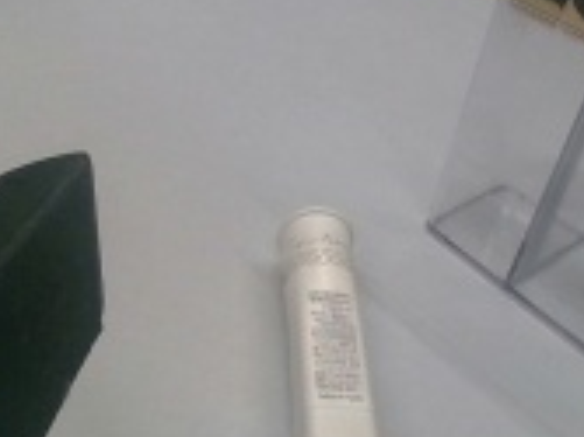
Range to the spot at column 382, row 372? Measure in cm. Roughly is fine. That's 24cm.
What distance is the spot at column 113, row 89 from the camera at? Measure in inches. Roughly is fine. Approximately 14in.
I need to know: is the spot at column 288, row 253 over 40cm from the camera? no
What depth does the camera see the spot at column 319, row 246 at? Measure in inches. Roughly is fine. 10in.
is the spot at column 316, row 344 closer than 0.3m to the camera yes
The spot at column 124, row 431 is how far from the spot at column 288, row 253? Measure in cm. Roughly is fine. approx 7cm
